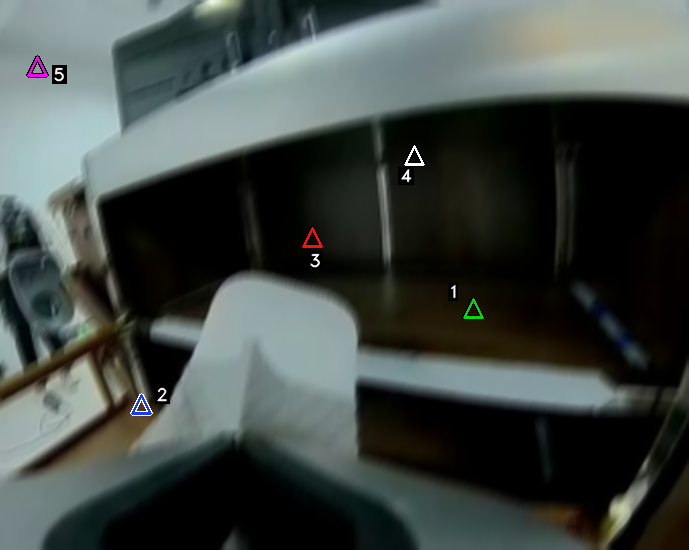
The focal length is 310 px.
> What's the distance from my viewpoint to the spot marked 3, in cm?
78 cm
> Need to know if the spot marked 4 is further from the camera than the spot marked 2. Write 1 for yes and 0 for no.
1
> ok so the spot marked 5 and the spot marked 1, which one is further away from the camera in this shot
The spot marked 5
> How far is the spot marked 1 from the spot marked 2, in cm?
54 cm
